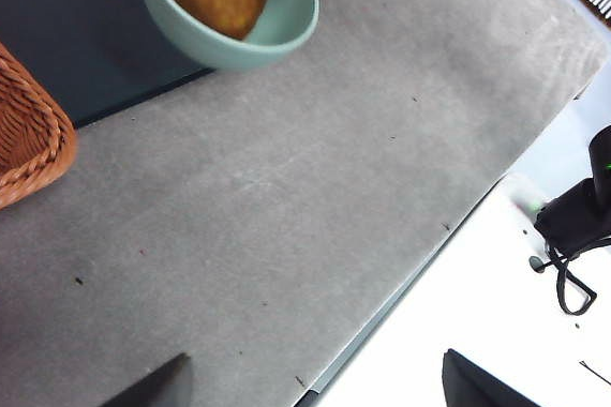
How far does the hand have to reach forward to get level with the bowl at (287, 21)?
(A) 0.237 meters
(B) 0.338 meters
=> B
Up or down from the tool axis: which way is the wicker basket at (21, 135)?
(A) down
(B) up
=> B
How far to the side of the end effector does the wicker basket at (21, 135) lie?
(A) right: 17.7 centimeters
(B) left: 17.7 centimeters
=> B
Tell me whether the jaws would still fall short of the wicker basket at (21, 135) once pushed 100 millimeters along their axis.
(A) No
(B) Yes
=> B
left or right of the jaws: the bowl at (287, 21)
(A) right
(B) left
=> B
